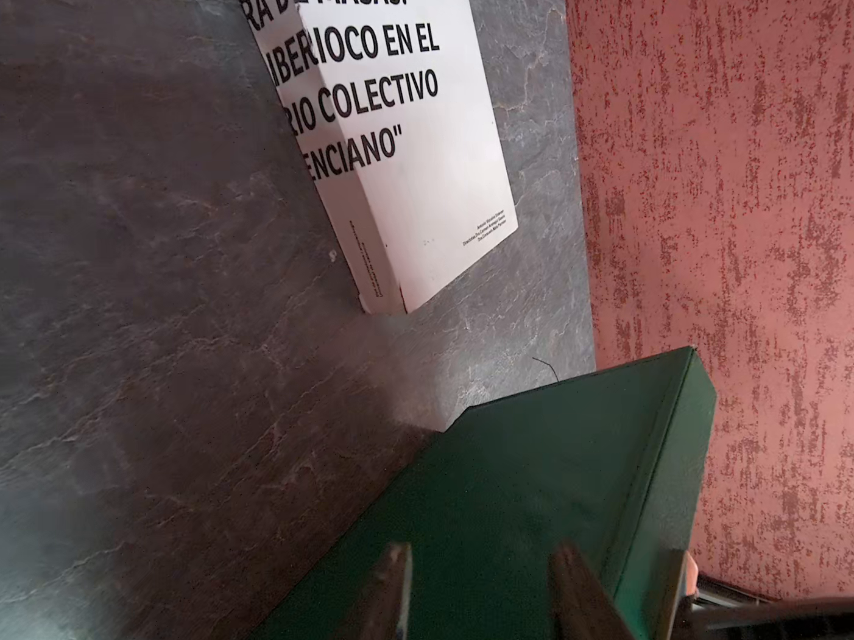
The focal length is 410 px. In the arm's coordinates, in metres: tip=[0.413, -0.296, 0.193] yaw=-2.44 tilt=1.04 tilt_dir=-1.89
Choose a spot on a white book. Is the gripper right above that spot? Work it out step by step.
White book: at (368, 45)
Spot straight below the gripper: (174, 441)
Gap right in the image ≈ 0.080 m
Gap up in the image ≈ 0.201 m
Image right, in the arm's axes = (cos(yaw), sin(yaw)) = (cos(-2.44), sin(-2.44)) = (-0.764, -0.645)
Image up, in the arm's axes = (-sin(yaw), cos(yaw)) = (0.645, -0.764)
Move = gap right · image right + gap up · image up = 0.080 · (-0.764, -0.645) + 0.201 · (0.645, -0.764) = (0.069, -0.205) m
Target = tip + move = (0.413, -0.296) + (0.069, -0.205) = (0.482, -0.501) m
Distance to move = √(0.069² + (-0.205)²) = 0.216 m
Lined up (within 0.02 m)? 0.216 ≥ 0.02, so no
